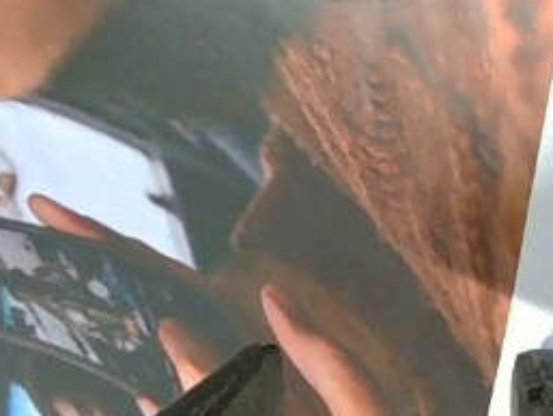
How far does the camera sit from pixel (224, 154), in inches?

7.2 in

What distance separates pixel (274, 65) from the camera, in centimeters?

15.8 cm

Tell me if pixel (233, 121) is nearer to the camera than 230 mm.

yes

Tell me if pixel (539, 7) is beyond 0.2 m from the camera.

no

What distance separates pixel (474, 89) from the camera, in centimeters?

12.8 cm

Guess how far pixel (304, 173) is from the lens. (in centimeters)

16.7 cm

